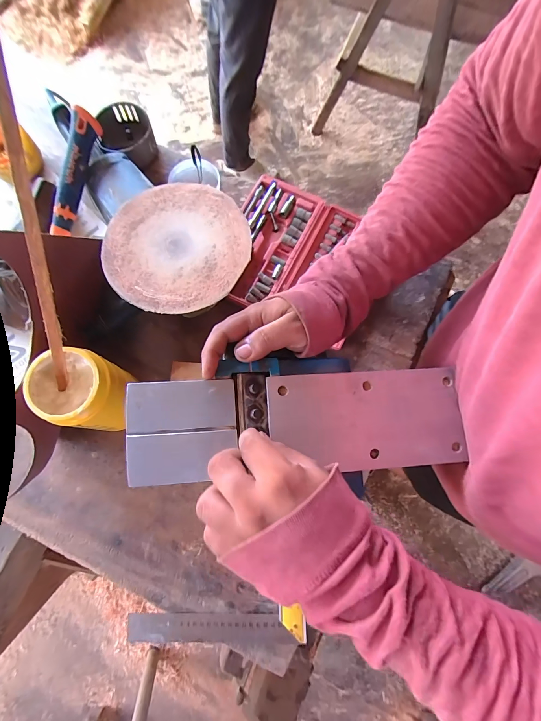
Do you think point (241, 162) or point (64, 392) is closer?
point (64, 392)

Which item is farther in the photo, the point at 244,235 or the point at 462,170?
the point at 244,235

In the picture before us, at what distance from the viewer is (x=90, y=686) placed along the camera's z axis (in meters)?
0.903

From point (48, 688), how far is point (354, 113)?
2776 millimetres

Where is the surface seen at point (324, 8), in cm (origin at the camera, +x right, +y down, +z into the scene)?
(26.4, -184.4, 182.7)

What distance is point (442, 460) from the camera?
318mm

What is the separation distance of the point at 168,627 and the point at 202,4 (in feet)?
8.511

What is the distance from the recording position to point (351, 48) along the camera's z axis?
1.325 meters

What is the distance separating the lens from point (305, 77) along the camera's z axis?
1.729m

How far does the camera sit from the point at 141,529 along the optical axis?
1.355 ft

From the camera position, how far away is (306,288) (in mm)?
330

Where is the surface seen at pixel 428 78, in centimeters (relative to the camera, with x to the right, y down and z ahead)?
(59.8, -107.5, 134.1)

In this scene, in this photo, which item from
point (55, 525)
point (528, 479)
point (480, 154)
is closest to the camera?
point (528, 479)

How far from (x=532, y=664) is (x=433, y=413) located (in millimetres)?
197

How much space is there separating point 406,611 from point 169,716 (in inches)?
54.87

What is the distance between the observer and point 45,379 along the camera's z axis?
344 mm

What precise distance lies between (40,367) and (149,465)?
7.59 inches

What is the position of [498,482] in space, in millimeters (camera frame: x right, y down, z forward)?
(198, 111, 270)

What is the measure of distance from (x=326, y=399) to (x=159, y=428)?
16.9cm

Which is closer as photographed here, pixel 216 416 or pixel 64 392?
pixel 216 416

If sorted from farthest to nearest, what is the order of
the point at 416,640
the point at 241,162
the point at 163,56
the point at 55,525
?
the point at 163,56, the point at 241,162, the point at 55,525, the point at 416,640

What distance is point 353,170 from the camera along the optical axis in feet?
5.231

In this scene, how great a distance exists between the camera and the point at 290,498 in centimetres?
19.8
